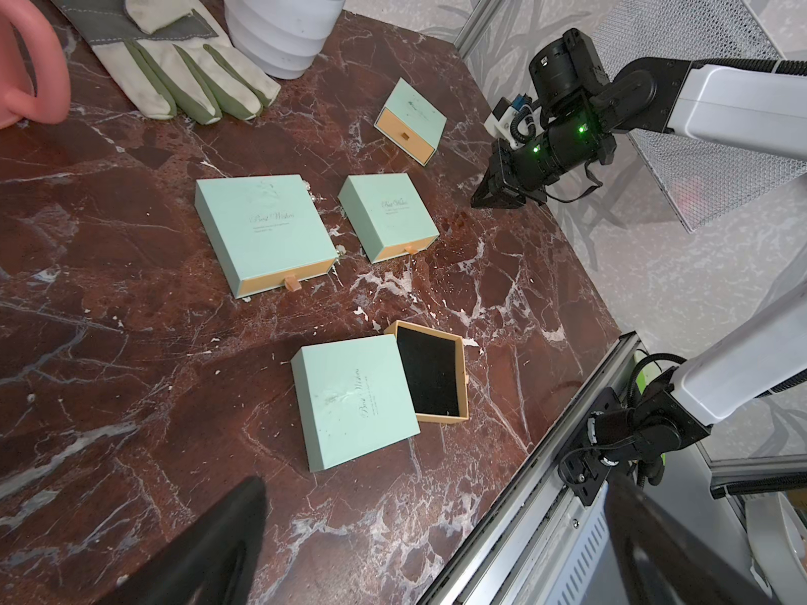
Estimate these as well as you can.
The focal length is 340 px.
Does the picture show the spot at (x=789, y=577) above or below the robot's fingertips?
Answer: below
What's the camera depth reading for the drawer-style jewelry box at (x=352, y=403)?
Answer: ~28.8 centimetres
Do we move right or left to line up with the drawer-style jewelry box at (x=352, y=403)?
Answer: left
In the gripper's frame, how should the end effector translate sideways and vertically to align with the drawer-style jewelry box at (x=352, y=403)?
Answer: left by 7.0 centimetres, down by 11.4 centimetres
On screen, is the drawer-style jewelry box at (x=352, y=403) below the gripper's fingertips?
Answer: no
